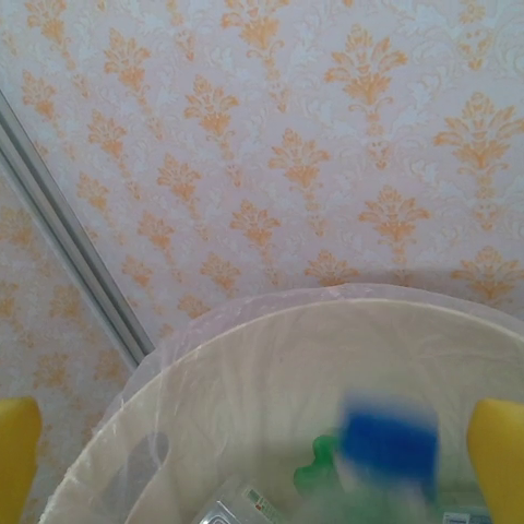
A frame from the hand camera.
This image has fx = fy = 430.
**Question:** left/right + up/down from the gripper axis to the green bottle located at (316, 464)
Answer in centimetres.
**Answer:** You'd move 4.4 cm to the right and 19.6 cm down.

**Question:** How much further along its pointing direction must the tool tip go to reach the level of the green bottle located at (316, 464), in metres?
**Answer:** 0.143 m.

